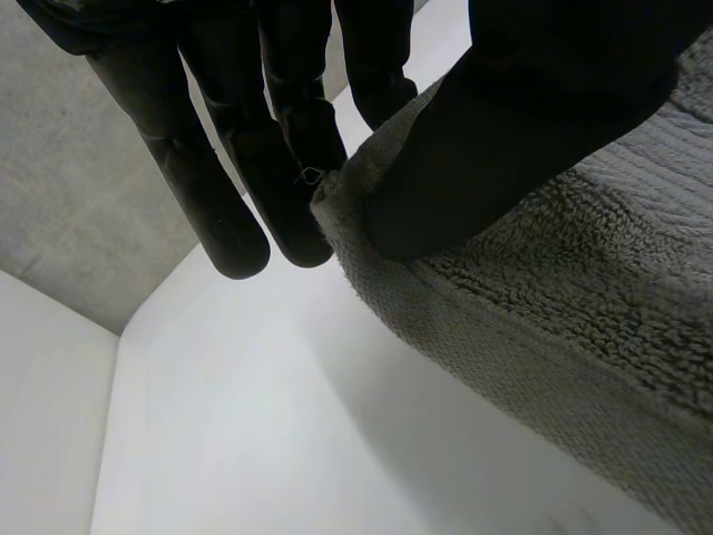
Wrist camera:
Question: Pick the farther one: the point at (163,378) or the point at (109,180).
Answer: the point at (109,180)

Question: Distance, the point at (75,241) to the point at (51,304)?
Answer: ~8.6 cm

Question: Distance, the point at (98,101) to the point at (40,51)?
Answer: ~7.0 cm

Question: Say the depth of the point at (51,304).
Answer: ~55.3 cm

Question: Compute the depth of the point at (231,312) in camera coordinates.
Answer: ~42.2 cm

